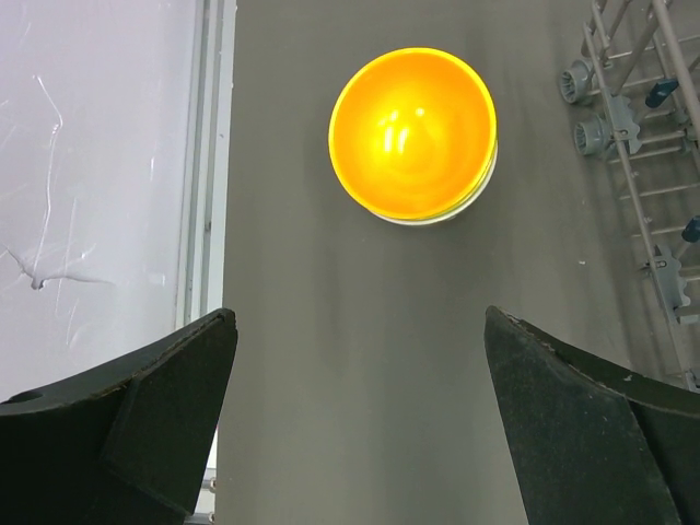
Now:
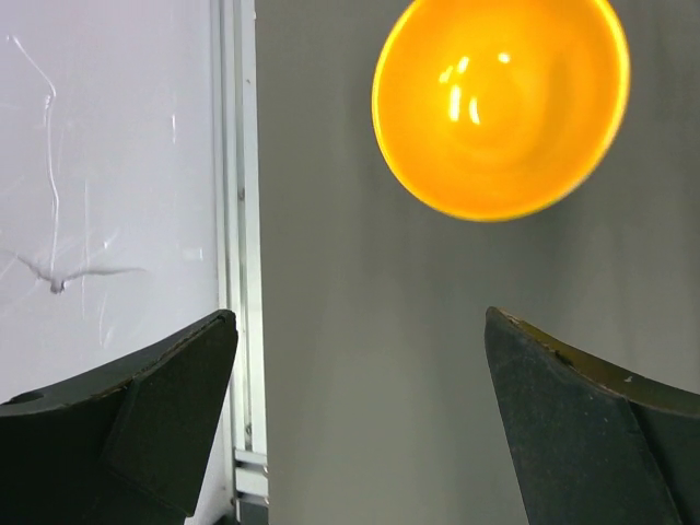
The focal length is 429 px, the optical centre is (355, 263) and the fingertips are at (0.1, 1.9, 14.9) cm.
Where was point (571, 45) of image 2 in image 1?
[462, 105]
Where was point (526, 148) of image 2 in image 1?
[437, 172]
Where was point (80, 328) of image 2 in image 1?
[50, 326]
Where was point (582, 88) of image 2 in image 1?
[470, 132]
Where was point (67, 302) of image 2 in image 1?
[43, 299]
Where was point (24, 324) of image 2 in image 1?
[4, 311]
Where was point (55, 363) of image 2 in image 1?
[24, 354]
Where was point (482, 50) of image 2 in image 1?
[406, 106]
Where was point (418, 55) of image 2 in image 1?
[363, 105]
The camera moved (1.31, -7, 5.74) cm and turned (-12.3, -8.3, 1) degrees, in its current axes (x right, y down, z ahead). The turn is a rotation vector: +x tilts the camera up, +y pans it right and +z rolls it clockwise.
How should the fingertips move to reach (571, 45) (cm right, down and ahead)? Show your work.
Same point in image 1: (462, 105)
Lens distortion: small
Corrected for the turn = (462, 105) rotated by (12.3, 8.3, -1) degrees = (544, -26)
Disparity in y = -26 − 45 = -71 px
Pixels from centre = -26 − 263 = -289 px
Depth = (focal length × move down − pixels from centre × move ahead) ÷ disparity = (429 × (-7) − (-289) × 5.74) ÷ (-71) = (-3003 − (-1658.86)) ÷ (-71) = -1344.14 ÷ (-71) = 18.9 cm
Right of the camera ≈ 9.7 cm
Down from the camera ≈ -9.7 cm
Offset = (right, down, depth) − fingertips = (9.7, -9.7, 18.9) − (0.1, 1.9, 14.9) = (9.6, -11.6, 4.0) cm
If I closed now, would that point be between the fingertips? no
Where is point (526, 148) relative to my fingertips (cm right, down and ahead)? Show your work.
Same point in image 1: (437, 172)
Lens distortion: small
Corrected for the turn = (437, 172) rotated by (12.3, 8.3, -1) degrees = (510, 61)
Disparity in y = 61 − 148 = -87 px
Pixels from centre = 61 − 263 = -202 px
Depth = (focal length × move down − pixels from centre × move ahead) ÷ disparity = (429 × (-7) − (-202) × 5.74) ÷ (-87) = (-3003 − (-1159.48)) ÷ (-87) = -1843.52 ÷ (-87) = 21.2 cm
Right of the camera = (x − centre x) × depth ÷ focal length = (526 − 355) × 21.2 ÷ 429 = 8.5 cm
Down from the camera = (y − centre y) × depth ÷ focal length = (148 − 263) × 21.2 ÷ 429 = -5.7 cm
Offset = (right, down, depth) − fingertips = (8.5, -5.7, 21.2) − (0.1, 1.9, 14.9) = (8.4, -7.6, 6.3) cm
If I closed now, would that point be between the fingertips? no
